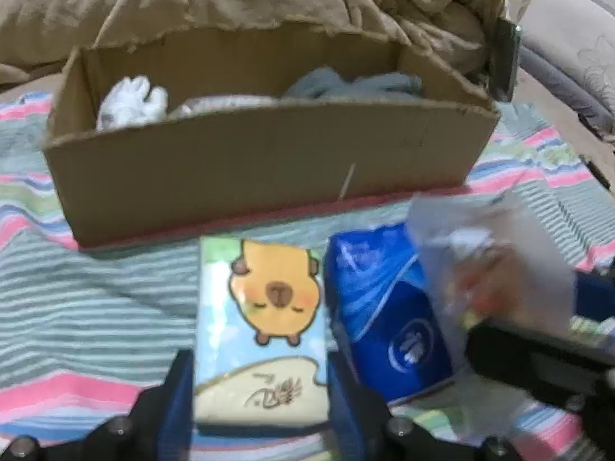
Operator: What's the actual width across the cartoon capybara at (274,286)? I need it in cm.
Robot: 3.1
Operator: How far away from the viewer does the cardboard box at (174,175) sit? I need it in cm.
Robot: 13.8
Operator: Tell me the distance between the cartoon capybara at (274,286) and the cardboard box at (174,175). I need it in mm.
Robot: 65
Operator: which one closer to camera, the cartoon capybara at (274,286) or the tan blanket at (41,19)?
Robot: cartoon capybara
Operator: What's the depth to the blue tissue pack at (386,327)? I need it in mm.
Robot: 124
